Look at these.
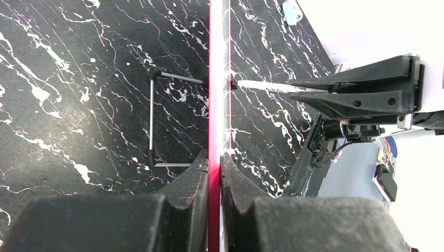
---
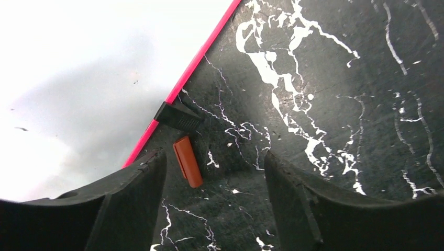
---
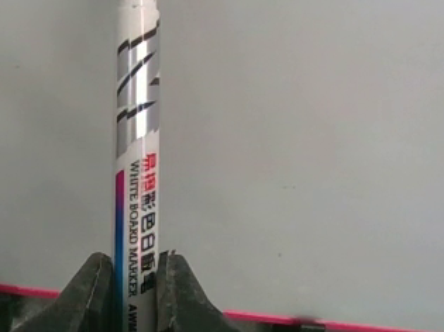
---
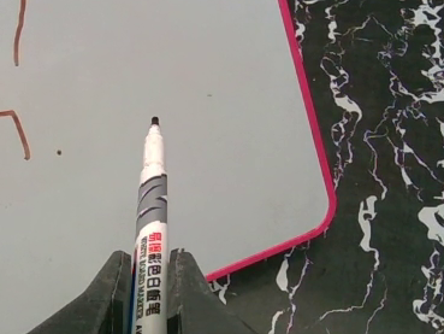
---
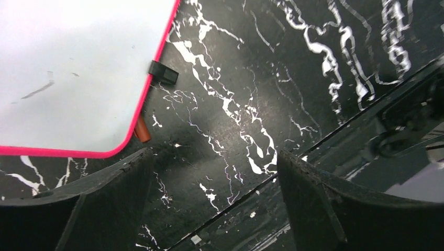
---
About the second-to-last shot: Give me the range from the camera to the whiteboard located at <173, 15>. Approximately 12.6 inches
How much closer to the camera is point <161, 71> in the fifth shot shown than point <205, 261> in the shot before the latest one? 5.6 inches
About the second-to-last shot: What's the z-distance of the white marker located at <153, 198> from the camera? Approximately 6.5 inches
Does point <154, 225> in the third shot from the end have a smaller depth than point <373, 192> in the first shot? Yes
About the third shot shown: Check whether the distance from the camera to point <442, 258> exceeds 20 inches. No
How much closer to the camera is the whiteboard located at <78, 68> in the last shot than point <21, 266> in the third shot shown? 4.1 inches
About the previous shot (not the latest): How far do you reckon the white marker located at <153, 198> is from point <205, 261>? Approximately 7.8 inches
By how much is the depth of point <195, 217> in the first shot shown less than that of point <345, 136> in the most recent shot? 9.3 inches
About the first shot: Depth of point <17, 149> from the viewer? Approximately 10.0 inches
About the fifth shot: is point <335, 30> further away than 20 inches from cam No
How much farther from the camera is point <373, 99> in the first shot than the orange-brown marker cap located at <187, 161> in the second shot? 2.6 inches
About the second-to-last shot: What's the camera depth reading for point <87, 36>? Approximately 12.3 inches
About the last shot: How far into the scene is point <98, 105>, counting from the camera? Approximately 7.1 inches
